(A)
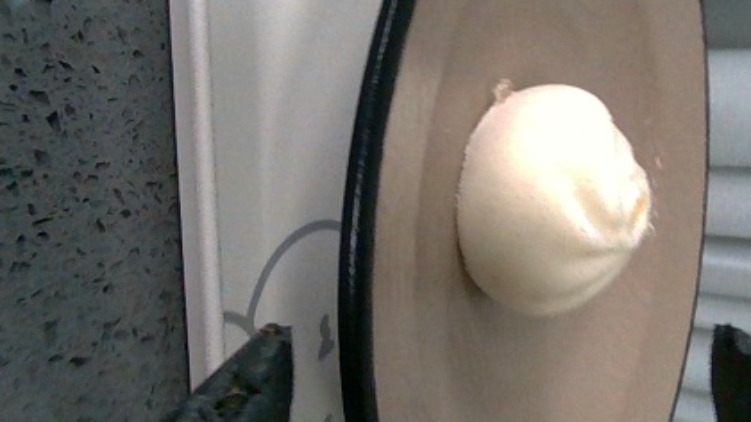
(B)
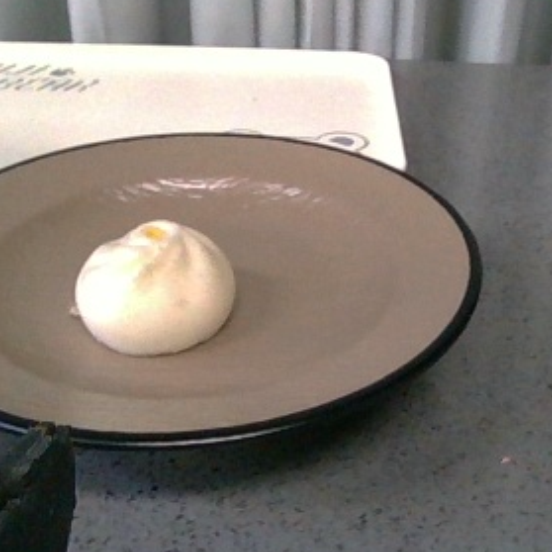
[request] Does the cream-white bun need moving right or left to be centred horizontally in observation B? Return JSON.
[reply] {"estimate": "right"}
